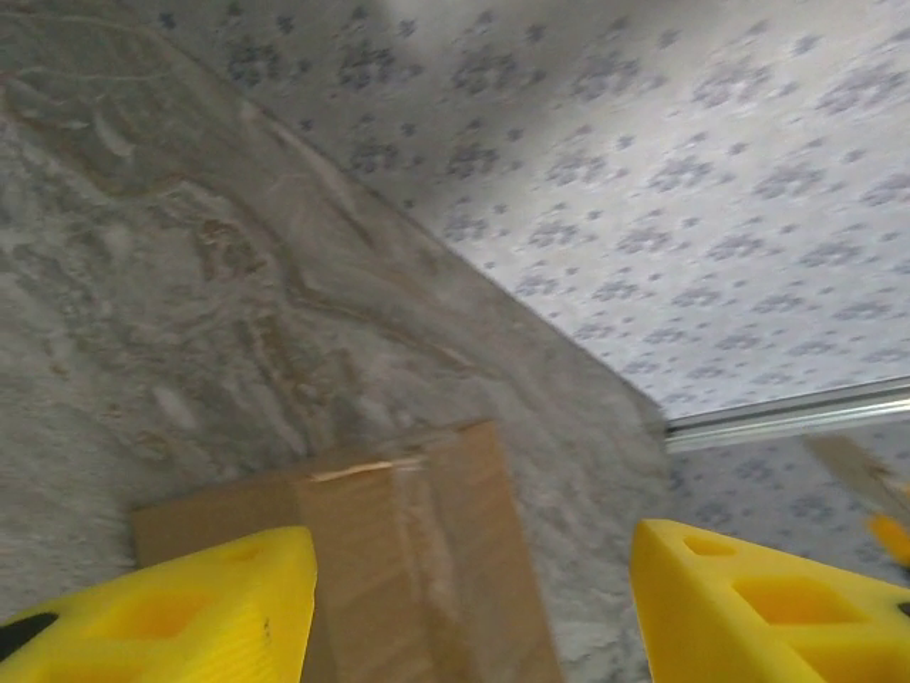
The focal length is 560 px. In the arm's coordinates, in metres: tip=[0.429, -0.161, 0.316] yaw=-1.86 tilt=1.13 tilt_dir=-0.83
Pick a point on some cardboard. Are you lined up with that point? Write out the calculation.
Cardboard: at (428, 596)
Where the gripper would land if lowered straight down: (32, 582)
Error right in the image ≈ 0.109 m
Error up in the image ≈ -0.005 m
Image right, in the arm's axes = (cos(yaw), sin(yaw)) = (cos(-1.86), sin(-1.86)) = (-0.285, -0.958)
Image up, in the arm's axes = (-sin(yaw), cos(yaw)) = (0.958, -0.285)
Move = error right · image right + error up · image up = 0.109 · (-0.285, -0.958) + (-0.005) · (0.958, -0.285) = (-0.036, -0.103) m
Goal = tip + move = (0.429, -0.161) + (-0.036, -0.103) = (0.393, -0.264) m
Distance to move = √((-0.036)² + (-0.103)²) = 0.109 m
Lined up (within 0.02 m)? 0.109 ≥ 0.02, so no
